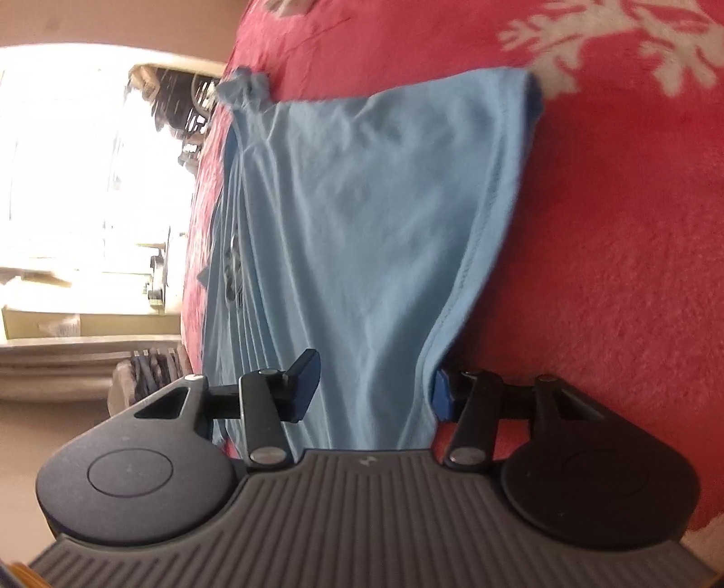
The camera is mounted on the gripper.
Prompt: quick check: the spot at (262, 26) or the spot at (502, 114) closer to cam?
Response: Pretty sure it's the spot at (502, 114).

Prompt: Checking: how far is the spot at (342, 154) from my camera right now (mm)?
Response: Maybe 196 mm.

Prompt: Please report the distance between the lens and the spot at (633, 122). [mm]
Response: I'd estimate 70 mm.

